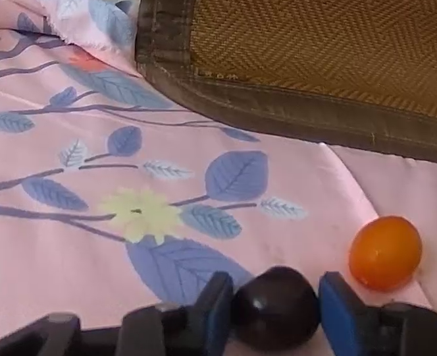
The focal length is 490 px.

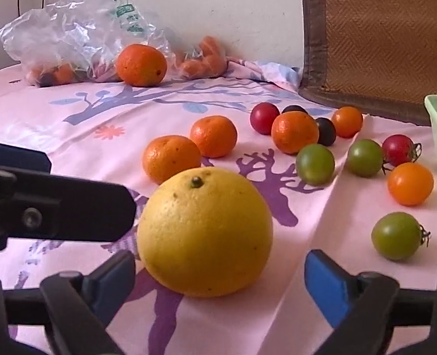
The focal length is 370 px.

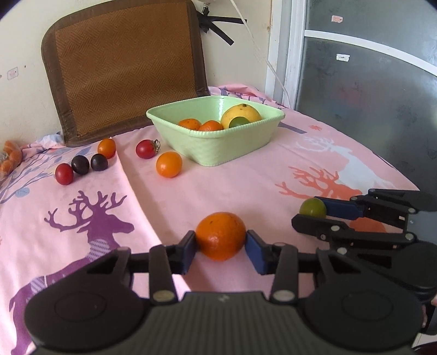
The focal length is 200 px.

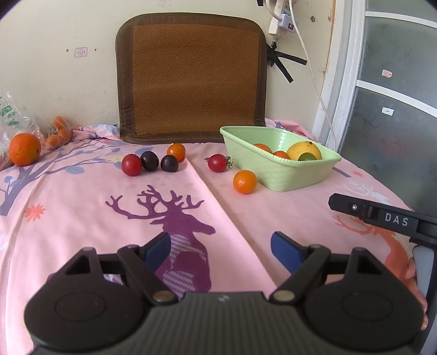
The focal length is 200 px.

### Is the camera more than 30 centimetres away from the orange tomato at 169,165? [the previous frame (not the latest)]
No

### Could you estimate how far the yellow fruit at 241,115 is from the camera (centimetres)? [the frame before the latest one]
27.0 centimetres

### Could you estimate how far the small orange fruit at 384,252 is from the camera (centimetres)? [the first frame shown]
18.1 centimetres

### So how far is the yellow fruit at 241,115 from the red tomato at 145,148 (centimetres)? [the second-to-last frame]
13.9 centimetres

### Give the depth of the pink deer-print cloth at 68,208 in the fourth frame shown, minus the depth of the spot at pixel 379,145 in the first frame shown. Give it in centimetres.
-12.2 centimetres

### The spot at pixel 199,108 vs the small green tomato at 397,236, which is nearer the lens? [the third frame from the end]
The small green tomato at 397,236

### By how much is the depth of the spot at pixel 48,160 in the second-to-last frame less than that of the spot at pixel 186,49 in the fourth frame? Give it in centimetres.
10.9 centimetres

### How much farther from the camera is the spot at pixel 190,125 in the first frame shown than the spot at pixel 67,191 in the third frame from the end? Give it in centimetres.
16.6 centimetres

